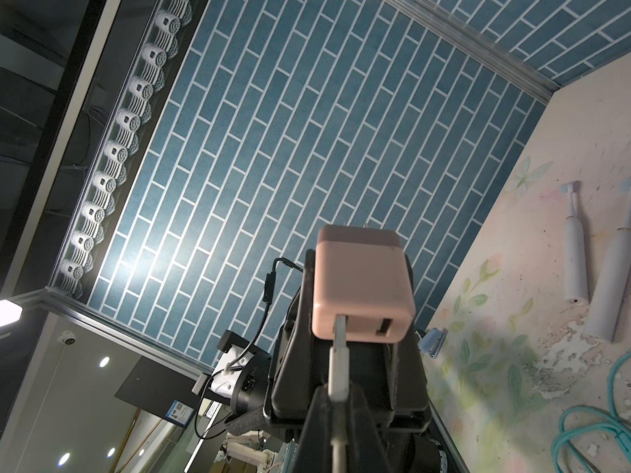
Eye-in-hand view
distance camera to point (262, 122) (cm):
68.3
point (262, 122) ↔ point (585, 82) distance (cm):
70.0
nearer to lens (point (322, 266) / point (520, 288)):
point (322, 266)
